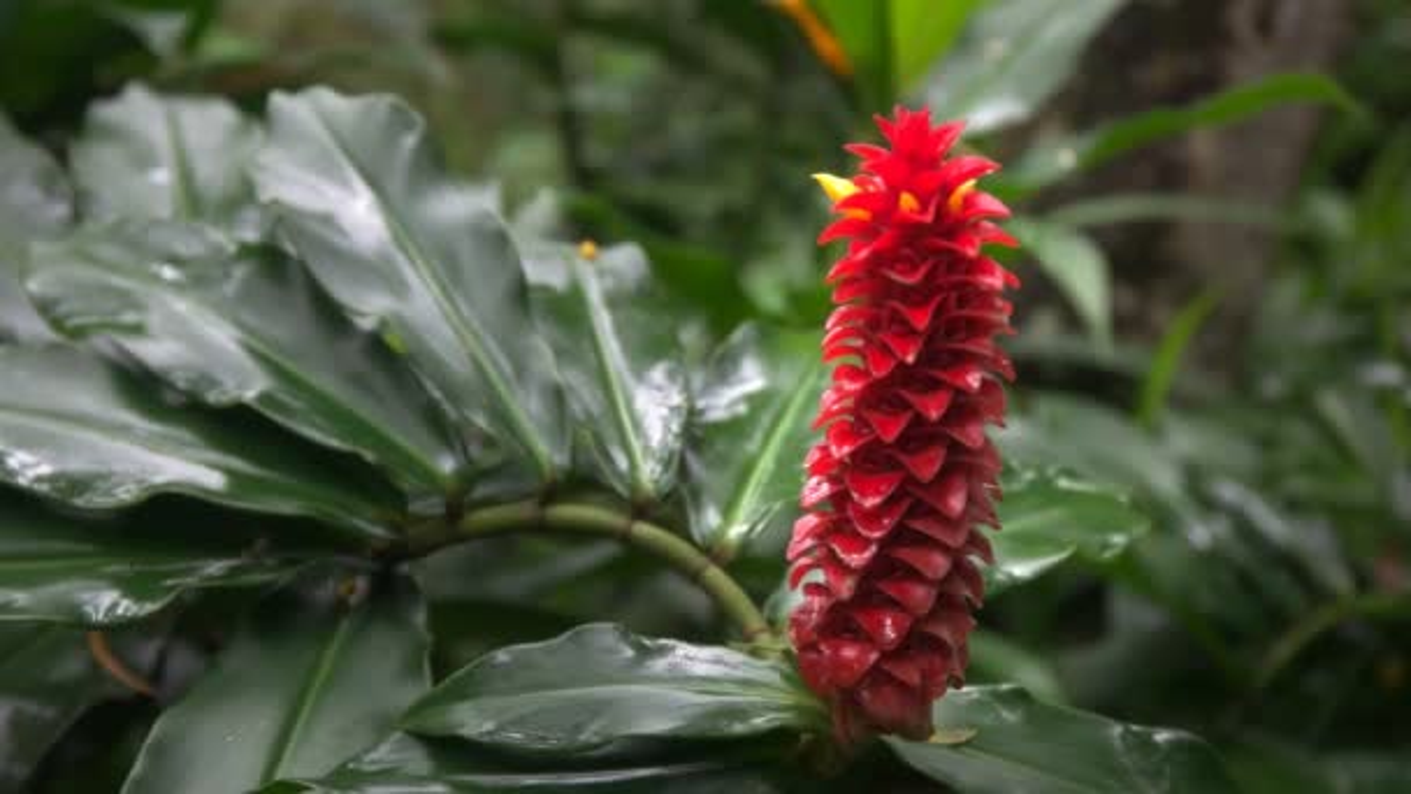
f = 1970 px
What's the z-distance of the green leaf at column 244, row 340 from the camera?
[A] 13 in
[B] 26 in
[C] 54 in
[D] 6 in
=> B
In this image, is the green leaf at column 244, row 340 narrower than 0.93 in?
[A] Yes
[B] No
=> B
